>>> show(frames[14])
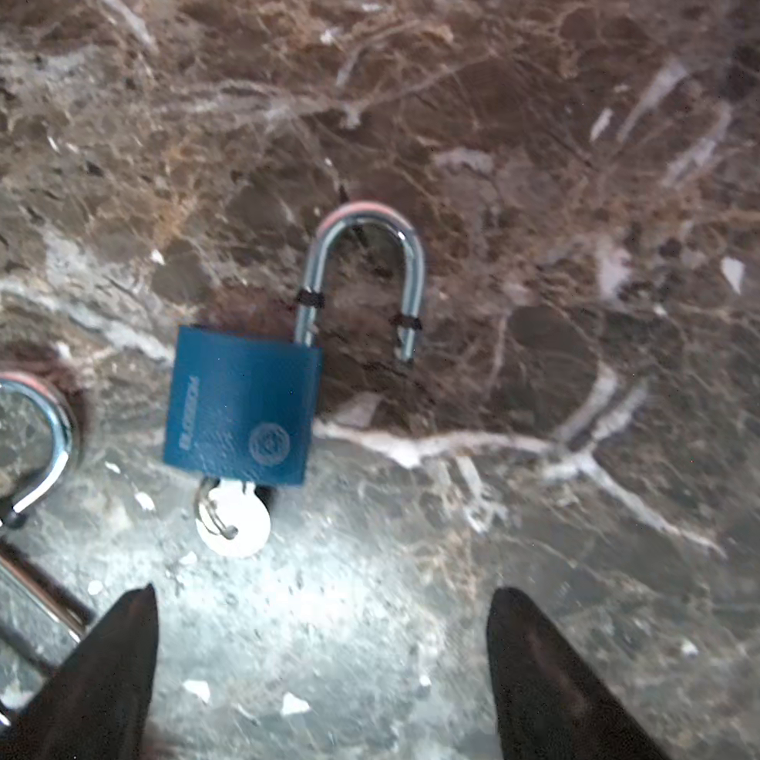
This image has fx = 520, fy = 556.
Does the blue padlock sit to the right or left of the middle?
left

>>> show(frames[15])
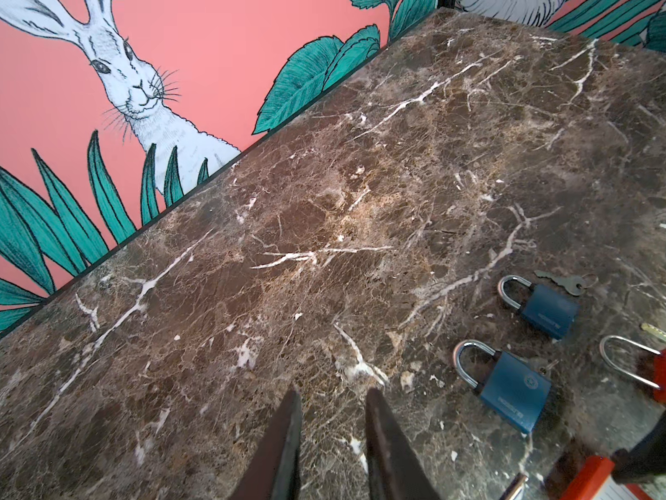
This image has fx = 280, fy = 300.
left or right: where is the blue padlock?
right

